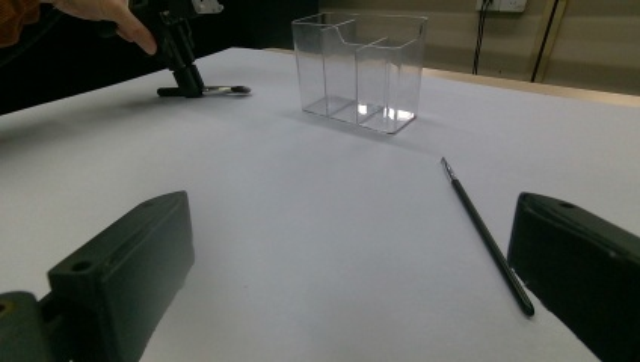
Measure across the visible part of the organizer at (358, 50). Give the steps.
True span ≈ 13.1 cm
Edges: (298, 69), (420, 76)
Span in the image = √((420 - 298)² + (76 - 69)²) = 122 px
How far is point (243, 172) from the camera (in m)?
0.30
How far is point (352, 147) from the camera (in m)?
0.32
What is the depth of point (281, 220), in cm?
24.1
